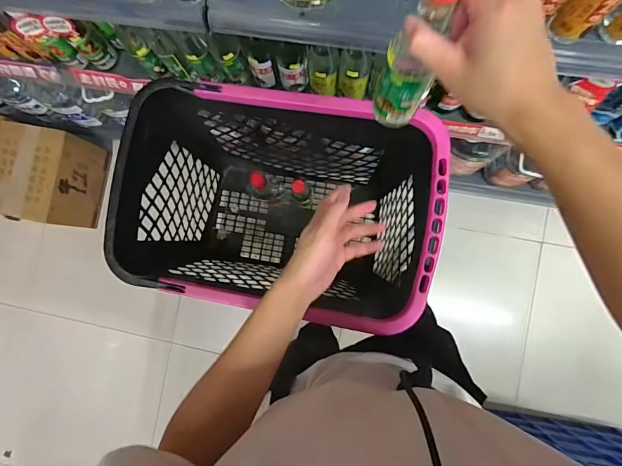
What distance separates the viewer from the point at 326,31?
70.5 cm

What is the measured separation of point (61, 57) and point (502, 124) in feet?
3.142

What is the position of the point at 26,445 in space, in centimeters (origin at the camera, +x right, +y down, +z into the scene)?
(-125.9, 94.0, 162.9)

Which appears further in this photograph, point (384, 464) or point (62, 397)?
point (62, 397)

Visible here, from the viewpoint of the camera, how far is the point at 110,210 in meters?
0.653

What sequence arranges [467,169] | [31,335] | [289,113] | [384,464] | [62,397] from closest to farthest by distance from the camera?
[384,464] → [289,113] → [467,169] → [31,335] → [62,397]

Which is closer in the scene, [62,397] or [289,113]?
[289,113]

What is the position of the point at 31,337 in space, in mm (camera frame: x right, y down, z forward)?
(-1184, 442, 1564)

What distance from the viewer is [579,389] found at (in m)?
1.159

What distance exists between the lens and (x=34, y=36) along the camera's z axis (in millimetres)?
771

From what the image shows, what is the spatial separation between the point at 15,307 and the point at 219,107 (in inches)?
53.30

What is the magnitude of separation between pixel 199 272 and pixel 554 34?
2.273ft

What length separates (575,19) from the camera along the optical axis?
520 millimetres

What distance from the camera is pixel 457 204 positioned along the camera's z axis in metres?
1.505

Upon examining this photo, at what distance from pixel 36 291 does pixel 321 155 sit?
1.352m

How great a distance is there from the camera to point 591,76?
2.291 feet

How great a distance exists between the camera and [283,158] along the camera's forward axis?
35.92 inches

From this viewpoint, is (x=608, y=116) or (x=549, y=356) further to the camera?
(x=549, y=356)

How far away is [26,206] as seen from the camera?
1.080 meters

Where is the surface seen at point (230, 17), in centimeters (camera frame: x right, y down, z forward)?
(-13.3, -35.4, 63.4)

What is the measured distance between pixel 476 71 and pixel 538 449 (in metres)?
0.280

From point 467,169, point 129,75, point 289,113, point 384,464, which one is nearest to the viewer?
point 384,464

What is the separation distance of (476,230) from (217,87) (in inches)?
43.88
